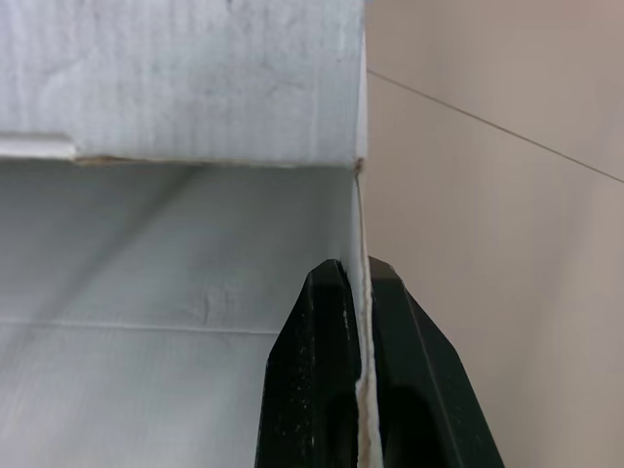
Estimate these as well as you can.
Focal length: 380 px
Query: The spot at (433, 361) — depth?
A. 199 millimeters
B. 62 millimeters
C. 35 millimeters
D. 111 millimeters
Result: B
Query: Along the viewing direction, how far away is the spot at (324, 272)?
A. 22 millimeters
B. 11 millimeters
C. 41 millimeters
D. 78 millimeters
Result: D
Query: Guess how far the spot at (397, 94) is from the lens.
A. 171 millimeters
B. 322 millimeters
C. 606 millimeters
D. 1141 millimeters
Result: A
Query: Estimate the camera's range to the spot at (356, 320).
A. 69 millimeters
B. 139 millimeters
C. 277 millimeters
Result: A
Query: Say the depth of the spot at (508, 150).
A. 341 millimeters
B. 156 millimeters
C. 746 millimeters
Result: B
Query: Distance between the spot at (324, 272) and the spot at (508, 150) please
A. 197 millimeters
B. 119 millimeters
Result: B
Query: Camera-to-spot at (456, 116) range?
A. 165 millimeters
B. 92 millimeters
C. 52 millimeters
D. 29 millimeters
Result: A
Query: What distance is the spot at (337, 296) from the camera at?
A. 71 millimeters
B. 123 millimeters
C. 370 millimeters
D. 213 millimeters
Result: A
